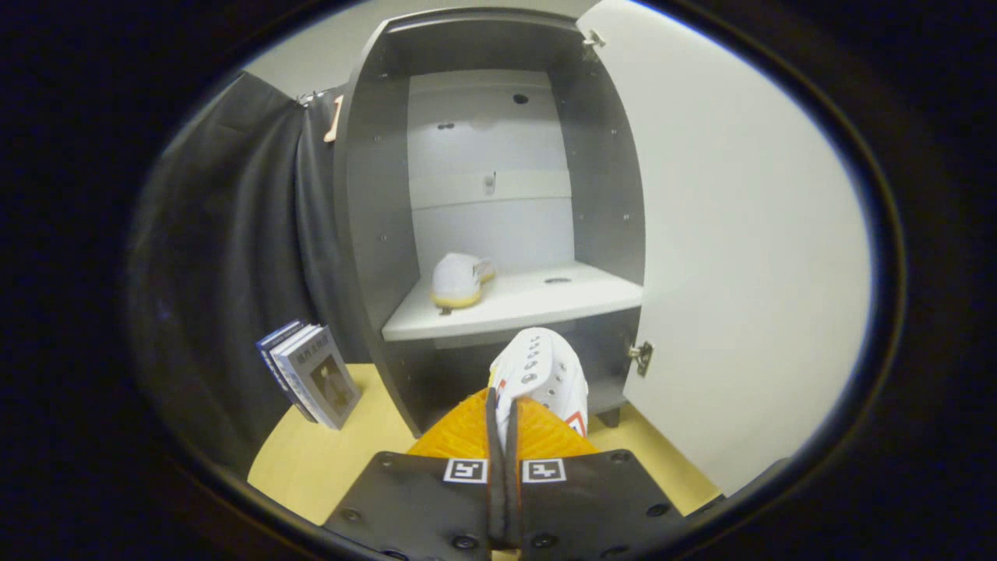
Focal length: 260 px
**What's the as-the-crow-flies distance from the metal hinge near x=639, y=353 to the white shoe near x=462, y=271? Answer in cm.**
Best guess: 27.4 cm.

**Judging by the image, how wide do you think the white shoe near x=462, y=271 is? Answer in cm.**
Around 6.3 cm across.

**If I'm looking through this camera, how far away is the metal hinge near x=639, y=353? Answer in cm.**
Depth: 31.5 cm.

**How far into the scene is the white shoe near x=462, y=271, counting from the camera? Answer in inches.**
Roughly 12.2 in from the viewpoint.

